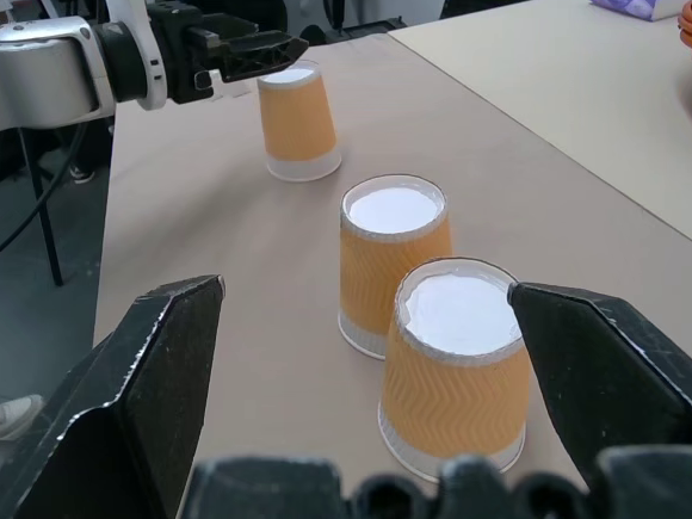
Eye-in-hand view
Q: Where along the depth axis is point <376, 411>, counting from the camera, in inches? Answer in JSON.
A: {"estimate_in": 9.6}
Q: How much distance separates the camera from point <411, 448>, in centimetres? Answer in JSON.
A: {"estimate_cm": 20.9}
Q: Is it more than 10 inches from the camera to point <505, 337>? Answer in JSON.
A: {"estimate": false}
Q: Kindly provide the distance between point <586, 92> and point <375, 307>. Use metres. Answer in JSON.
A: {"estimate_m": 0.398}
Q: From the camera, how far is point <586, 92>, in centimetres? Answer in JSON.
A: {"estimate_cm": 49.9}
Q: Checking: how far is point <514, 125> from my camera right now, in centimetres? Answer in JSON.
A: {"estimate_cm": 45.9}
